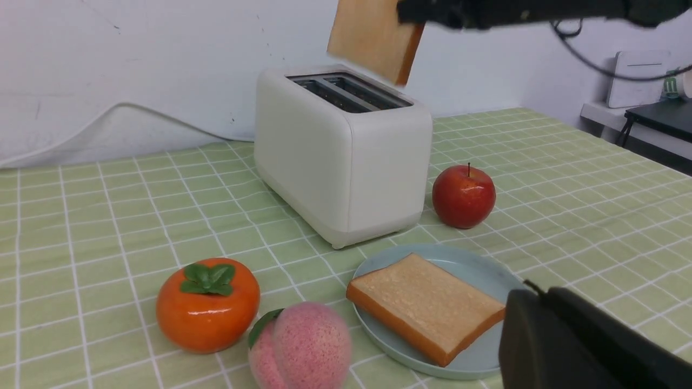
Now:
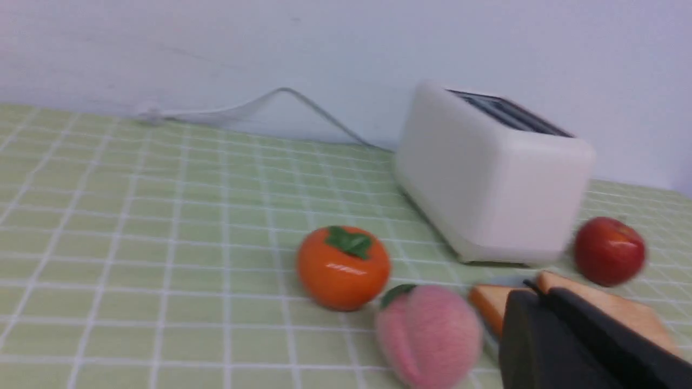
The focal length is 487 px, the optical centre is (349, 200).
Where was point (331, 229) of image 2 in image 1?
[188, 269]
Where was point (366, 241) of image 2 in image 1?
[229, 270]
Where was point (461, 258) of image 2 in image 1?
[334, 246]
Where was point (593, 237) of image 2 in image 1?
[448, 189]
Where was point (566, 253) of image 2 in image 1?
[429, 206]
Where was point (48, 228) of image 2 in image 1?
out of view
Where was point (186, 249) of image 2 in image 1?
[36, 334]
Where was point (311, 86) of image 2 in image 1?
[145, 97]
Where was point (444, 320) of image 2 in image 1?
[310, 342]
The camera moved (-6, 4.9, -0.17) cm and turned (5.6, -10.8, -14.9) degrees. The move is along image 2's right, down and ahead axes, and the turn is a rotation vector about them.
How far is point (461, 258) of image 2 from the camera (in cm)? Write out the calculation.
In image 1: (334, 246)
Lens distortion: small
Corrected for the turn = (334, 246) rotated by (-5.6, 10.8, 14.9) degrees = (408, 301)
Shift in x = 408 − 461 = -53 px
Pixels from centre = 408 − 349 = 59 px
Depth = (focal length × move right − pixels from centre × move ahead) / shift = (487 × (-6) − 59 × (-0.17)) / (-53) = (-2922 − (-10.03)) / (-53) = -2911.97 / (-53) = 54.9 cm
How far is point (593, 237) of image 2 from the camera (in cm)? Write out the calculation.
In image 1: (448, 189)
Lens distortion: small
Corrected for the turn = (448, 189) rotated by (-5.6, 10.8, 14.9) degrees = (542, 277)
Shift in x = 542 − 593 = -51 px
Pixels from centre = 542 − 349 = 193 px
Depth = (focal length × move right − pixels from centre × move ahead) / shift = (487 × (-6) − 193 × (-0.17)) / (-51) = (-2922 − (-32.81)) / (-51) = -2889.19 / (-51) = 56.7 cm
